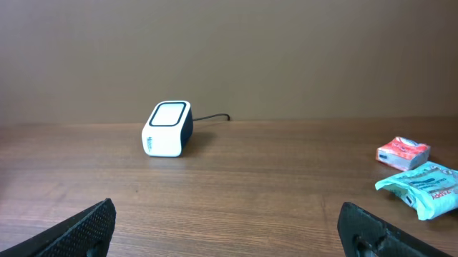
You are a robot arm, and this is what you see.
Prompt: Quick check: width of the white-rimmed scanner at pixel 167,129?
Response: 10.9 cm

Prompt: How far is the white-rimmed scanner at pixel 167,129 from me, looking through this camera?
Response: 48.1 cm

